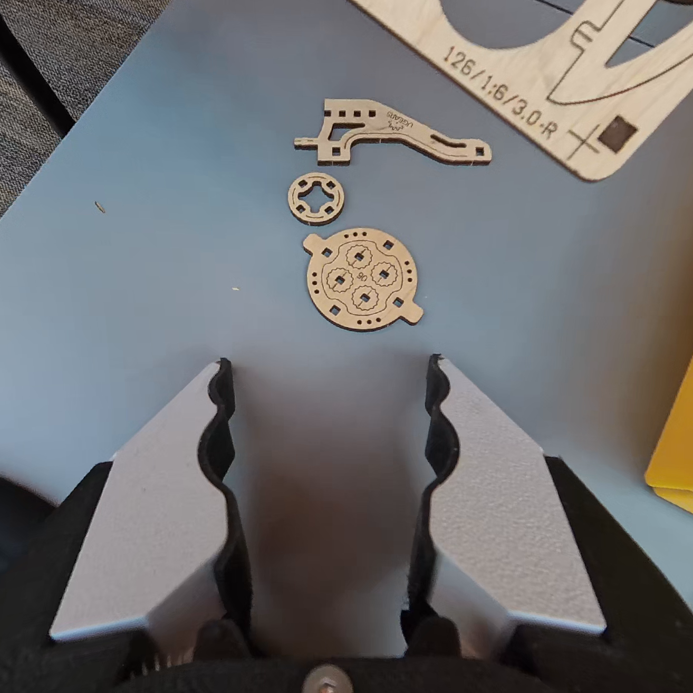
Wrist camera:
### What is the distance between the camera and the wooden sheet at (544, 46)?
The distance from the camera to the wooden sheet at (544, 46) is 76mm.

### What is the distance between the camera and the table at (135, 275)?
The distance from the camera to the table at (135, 275) is 165mm.

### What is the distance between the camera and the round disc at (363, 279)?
The distance from the camera to the round disc at (363, 279) is 164mm.

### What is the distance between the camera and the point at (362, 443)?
The distance from the camera to the point at (362, 443) is 146mm.

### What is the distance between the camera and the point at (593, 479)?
The distance from the camera to the point at (593, 479) is 144mm.

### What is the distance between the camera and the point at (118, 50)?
The distance from the camera to the point at (118, 50) is 1163mm.

